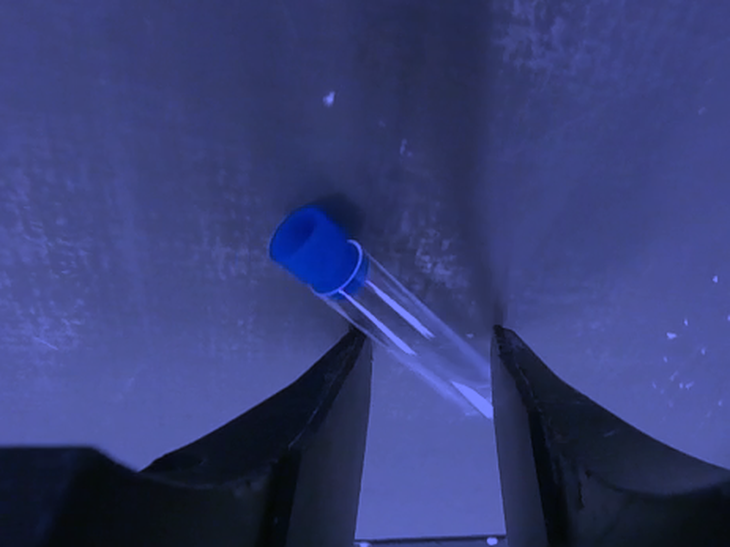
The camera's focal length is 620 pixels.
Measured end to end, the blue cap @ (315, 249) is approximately 2.0 cm.
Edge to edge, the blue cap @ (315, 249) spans 1.2 cm.
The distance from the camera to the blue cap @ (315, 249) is 11.4 cm.
